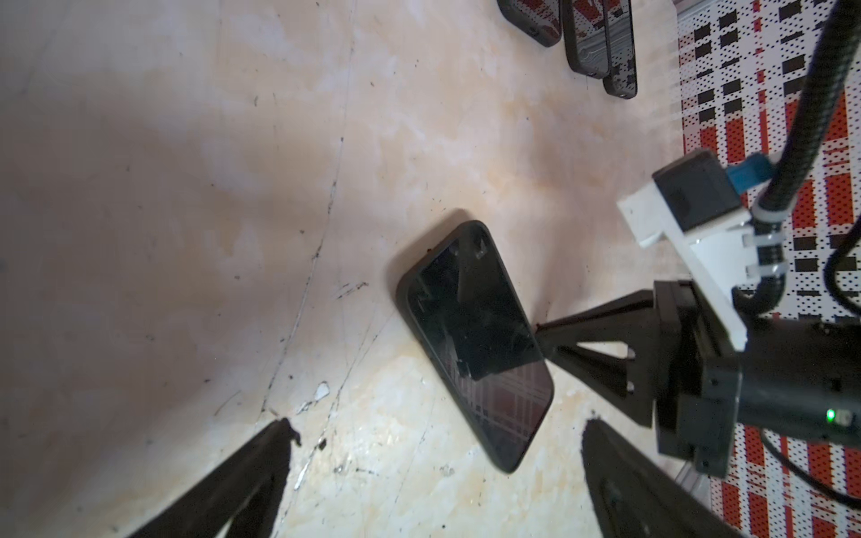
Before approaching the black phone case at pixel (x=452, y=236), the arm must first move 1.2 cm to the right and 2.3 cm up.
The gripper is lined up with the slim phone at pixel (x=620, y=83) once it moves 20.8 cm to the right and 10.7 cm up.
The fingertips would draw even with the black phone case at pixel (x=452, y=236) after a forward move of 10.4 cm.
